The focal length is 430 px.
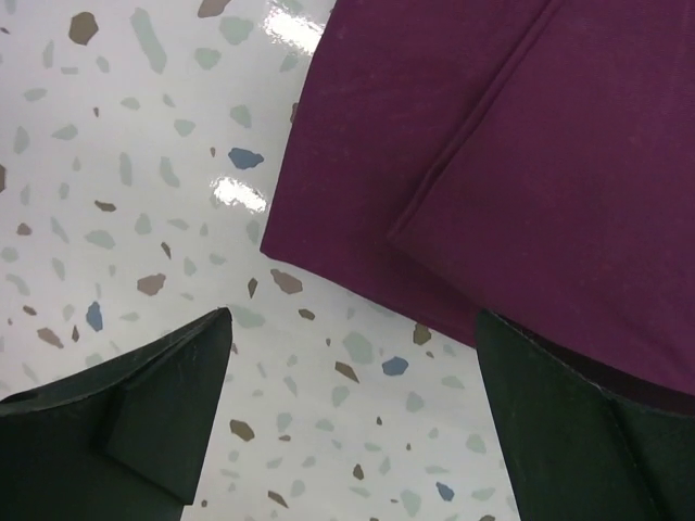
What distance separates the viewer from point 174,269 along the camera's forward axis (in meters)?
0.26

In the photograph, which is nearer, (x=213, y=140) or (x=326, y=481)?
(x=213, y=140)

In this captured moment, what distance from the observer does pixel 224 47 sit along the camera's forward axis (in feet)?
0.71

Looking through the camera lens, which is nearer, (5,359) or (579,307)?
(579,307)

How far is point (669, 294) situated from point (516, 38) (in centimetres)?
13.8

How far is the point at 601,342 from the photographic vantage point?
0.21m

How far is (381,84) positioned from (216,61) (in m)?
0.09

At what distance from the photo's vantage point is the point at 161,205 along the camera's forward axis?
248 mm

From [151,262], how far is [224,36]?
5.35 inches

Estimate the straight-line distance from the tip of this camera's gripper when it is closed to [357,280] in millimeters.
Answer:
86

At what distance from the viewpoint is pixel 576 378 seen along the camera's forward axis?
0.09 meters

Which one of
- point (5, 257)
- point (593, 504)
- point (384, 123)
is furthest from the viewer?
point (5, 257)

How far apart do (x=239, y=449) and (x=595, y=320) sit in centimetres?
23.6

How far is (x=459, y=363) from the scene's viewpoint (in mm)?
243

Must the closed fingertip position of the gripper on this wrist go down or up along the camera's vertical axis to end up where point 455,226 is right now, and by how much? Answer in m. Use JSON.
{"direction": "up", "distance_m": 0.038}

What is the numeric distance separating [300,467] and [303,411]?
45 millimetres

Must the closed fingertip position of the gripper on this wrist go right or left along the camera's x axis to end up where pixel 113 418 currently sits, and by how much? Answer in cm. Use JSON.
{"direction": "left", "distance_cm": 4.3}

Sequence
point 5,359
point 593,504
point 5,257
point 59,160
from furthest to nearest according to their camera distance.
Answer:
1. point 5,359
2. point 5,257
3. point 59,160
4. point 593,504

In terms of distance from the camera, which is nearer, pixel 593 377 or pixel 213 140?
pixel 593 377

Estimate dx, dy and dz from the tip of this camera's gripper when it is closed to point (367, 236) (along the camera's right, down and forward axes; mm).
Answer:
(7, -34, 76)

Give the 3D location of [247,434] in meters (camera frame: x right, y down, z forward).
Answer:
(-0.074, 0.113, 0.286)

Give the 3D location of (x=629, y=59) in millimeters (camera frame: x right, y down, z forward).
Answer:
(109, -83, 169)

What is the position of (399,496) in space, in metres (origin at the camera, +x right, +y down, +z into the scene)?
(0.028, 0.151, 0.279)

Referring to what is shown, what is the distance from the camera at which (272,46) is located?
0.21 metres

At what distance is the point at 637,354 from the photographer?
21.1 centimetres

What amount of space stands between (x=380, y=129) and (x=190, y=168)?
11.1cm

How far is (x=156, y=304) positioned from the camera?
269 millimetres
